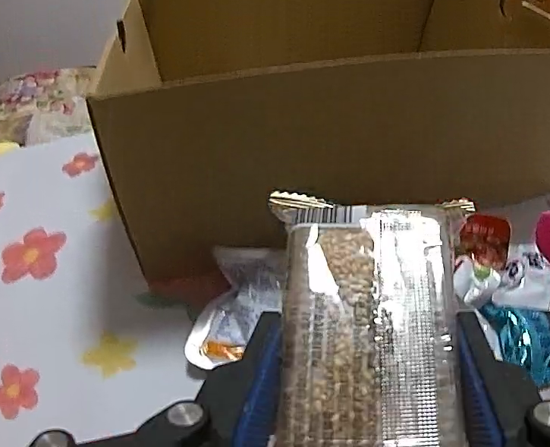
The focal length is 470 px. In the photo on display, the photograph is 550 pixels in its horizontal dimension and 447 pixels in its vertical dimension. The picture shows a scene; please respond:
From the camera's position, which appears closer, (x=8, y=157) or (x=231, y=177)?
(x=231, y=177)

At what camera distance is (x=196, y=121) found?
0.21 m

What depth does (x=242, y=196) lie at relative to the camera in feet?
0.81

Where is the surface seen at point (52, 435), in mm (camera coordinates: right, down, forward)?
(-44, 40, 75)

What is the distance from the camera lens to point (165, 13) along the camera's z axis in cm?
38.5

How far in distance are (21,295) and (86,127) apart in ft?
2.87

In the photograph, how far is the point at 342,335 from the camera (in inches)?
4.19

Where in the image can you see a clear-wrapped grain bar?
[364,345]

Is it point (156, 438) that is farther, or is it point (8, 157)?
point (8, 157)

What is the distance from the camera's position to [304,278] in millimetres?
116

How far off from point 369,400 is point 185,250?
185 mm

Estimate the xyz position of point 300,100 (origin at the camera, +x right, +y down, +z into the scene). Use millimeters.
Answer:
(11, -57, 214)

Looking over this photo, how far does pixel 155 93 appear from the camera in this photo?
0.20 metres

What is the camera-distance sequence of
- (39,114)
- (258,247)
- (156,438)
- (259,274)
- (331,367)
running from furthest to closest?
(39,114) → (258,247) → (259,274) → (331,367) → (156,438)

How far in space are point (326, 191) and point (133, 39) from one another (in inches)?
7.74

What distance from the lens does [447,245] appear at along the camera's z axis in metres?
0.12

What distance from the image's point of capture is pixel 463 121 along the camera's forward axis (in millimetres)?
242

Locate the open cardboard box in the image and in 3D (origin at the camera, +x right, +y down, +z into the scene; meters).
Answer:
(344, 126), at (0.034, -0.049, 0.229)

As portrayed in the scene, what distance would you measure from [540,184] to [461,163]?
0.09 metres
